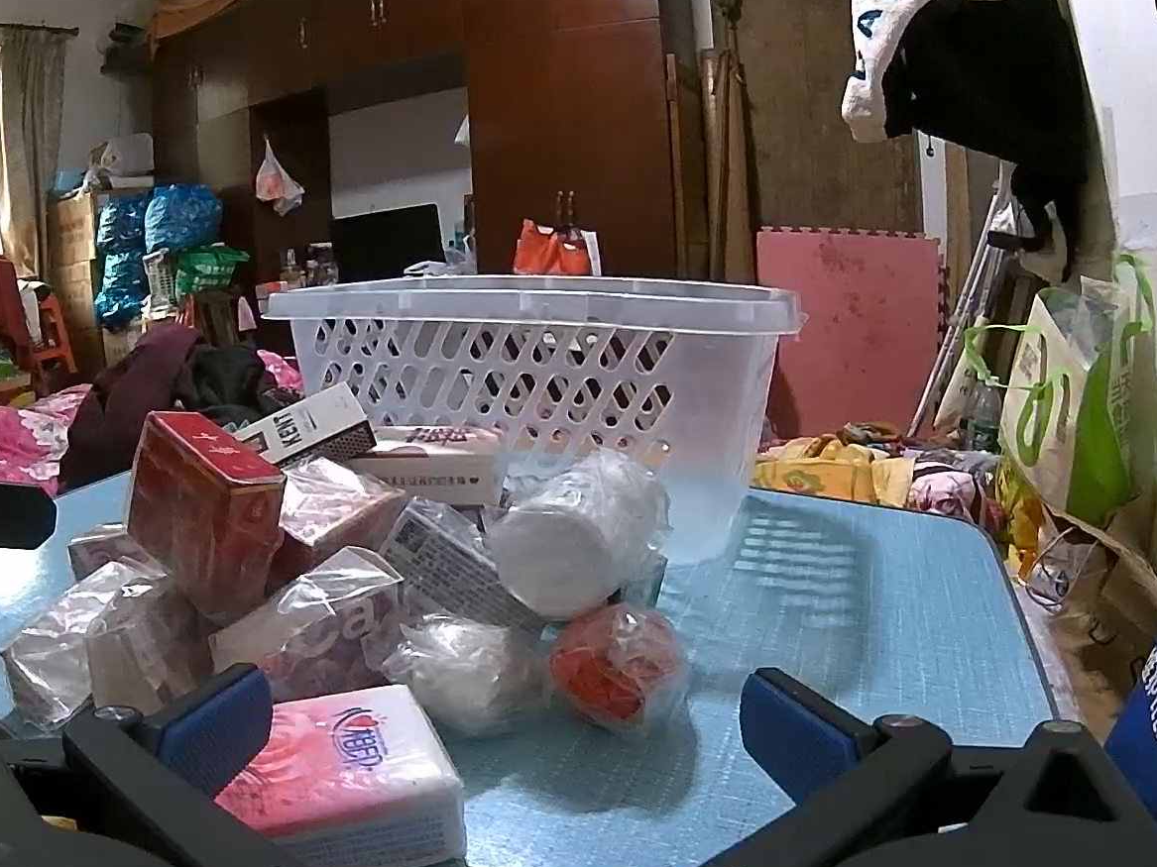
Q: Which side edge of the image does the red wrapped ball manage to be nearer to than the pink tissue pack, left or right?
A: right
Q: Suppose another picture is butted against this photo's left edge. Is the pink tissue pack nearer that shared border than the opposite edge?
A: yes
